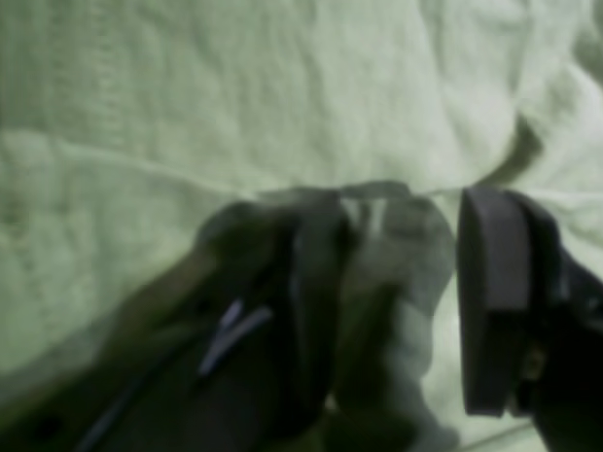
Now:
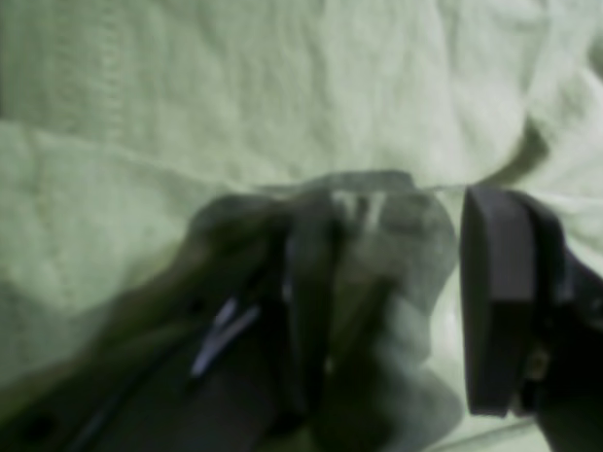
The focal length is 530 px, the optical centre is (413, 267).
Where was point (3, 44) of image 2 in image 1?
moved
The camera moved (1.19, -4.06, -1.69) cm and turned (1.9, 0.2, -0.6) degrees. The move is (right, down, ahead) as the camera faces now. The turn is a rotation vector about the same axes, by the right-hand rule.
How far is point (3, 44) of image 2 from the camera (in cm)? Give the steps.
Same point in image 1: it moved, so can't triangulate
Depth by eye ~ 9.8 cm
